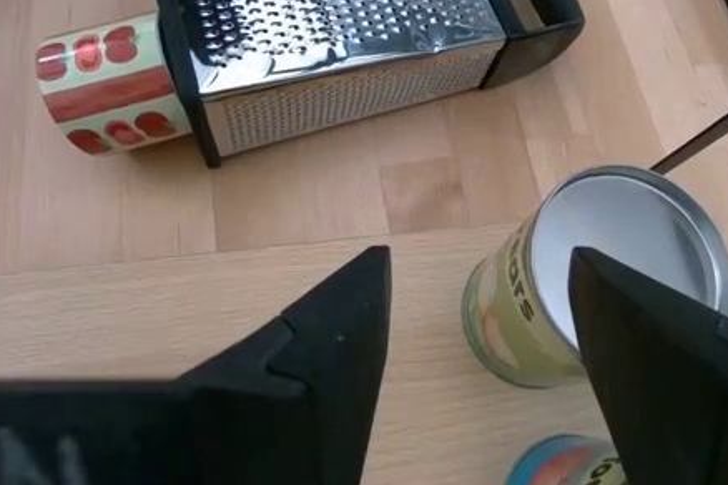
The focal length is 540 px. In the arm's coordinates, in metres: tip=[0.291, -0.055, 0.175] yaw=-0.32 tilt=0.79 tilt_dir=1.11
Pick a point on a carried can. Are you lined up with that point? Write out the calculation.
Carried can: at (572, 462)
Where the gripper would land if lowered straight down: (409, 360)
Offset right in the picture ≈ 0.051 m
Offset up in the picture ≈ -0.038 m
Picture right, in the arm's axes = (cos(yaw), sin(yaw)) = (cos(-0.32), sin(-0.32)) = (0.949, -0.315)
Picture up, in the arm's axes = (-sin(yaw), cos(yaw)) = (0.315, 0.949)
Move = offset right · picture right + offset up · picture up = 0.051 · (0.949, -0.315) + (-0.038) · (0.315, 0.949) = (0.036, -0.052) m
New position = tip + move = (0.291, -0.055) + (0.036, -0.052) = (0.327, -0.107) m
Distance to move = √(0.036² + (-0.052)²) = 0.063 m
Lined up (within 0.02 m)? 0.063 ≥ 0.02, so no
